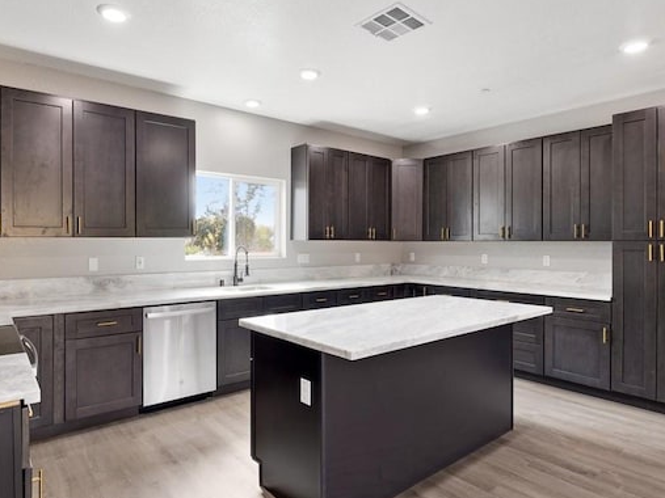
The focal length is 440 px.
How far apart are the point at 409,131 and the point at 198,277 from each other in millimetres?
3254

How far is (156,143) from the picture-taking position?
3.62 meters

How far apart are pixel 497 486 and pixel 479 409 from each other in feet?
1.71

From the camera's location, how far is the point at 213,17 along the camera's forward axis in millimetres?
2635

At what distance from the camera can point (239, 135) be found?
4.61 metres

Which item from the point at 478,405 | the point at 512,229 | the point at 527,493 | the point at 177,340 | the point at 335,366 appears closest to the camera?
the point at 335,366

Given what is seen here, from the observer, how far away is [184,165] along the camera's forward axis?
3.79 metres

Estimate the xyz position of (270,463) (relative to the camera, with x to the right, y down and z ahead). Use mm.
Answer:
(-338, 1162, 2369)

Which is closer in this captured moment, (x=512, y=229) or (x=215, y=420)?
(x=215, y=420)

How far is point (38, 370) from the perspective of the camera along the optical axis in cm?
287

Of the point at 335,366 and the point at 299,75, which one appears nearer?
the point at 335,366

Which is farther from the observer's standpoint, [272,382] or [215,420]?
[215,420]

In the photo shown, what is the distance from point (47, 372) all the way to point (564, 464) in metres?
3.41

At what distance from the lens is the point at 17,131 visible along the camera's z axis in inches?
115

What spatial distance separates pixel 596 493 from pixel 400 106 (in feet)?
11.8

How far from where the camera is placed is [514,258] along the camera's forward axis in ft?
17.0

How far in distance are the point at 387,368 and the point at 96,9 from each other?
2686 mm

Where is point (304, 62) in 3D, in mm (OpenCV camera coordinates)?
(-220, -1458, 3365)

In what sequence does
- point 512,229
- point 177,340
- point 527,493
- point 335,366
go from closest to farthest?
point 335,366, point 527,493, point 177,340, point 512,229

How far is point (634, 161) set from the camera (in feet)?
12.4

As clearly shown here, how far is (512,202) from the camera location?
4.84 m

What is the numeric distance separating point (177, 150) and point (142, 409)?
2174mm

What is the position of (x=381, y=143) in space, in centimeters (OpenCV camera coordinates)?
(67, -148, 612)
